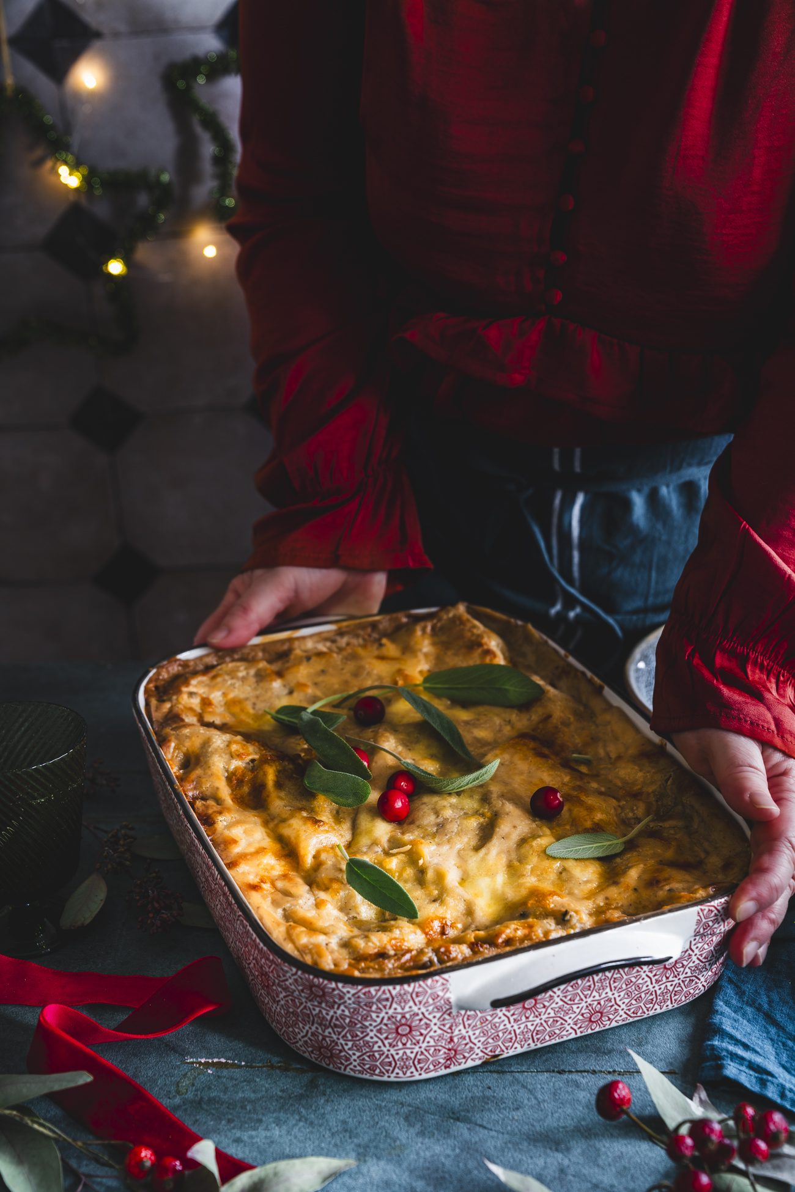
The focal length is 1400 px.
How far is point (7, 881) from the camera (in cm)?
79.3
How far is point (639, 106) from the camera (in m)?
0.872
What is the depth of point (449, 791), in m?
0.843
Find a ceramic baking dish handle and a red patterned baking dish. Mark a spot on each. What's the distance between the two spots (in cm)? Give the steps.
Ceramic baking dish handle: at (558, 966), depth ≈ 71.0 cm
Red patterned baking dish: at (458, 991), depth ≈ 70.1 cm
Gap in the image plane ≈ 5.2 cm
Depth gap = 71.0 - 70.1 = 0.9 cm
Straight-line distance = sqrt(gap in the image plane^2 + depth gap^2) = sqrt(5.2^2 + 0.9^2) = 5.3 cm
